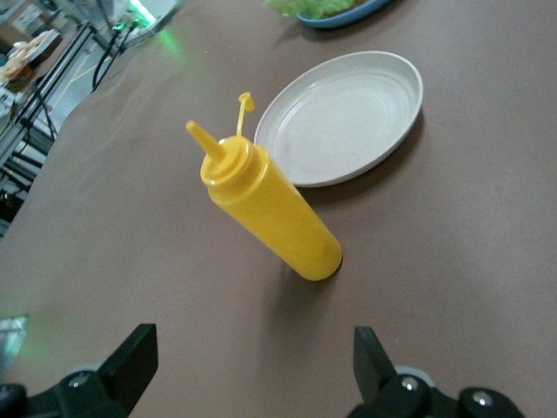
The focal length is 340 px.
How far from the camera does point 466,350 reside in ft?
0.736

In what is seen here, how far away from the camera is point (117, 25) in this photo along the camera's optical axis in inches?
39.75

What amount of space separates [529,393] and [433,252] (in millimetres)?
106

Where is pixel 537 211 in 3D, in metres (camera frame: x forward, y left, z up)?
(0.249, -0.192, -0.001)

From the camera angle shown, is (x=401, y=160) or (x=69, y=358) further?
(x=69, y=358)

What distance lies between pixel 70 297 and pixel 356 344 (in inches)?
18.68

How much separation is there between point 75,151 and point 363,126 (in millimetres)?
691

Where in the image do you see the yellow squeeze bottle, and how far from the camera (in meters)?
(265, 204), 0.213 meters

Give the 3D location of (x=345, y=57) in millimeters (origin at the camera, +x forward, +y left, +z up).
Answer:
(421, -81, 193)

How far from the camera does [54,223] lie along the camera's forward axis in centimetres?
62.2

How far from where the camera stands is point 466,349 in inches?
8.84

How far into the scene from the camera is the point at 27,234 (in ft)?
2.132

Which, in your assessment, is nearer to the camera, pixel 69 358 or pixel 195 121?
pixel 69 358

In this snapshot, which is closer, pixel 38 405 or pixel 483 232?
pixel 38 405

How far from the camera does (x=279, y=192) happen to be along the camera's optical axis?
0.217 metres

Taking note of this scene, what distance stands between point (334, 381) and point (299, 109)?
0.326 m

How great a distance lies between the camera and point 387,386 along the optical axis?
10.3 cm

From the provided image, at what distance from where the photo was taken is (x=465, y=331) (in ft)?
0.756
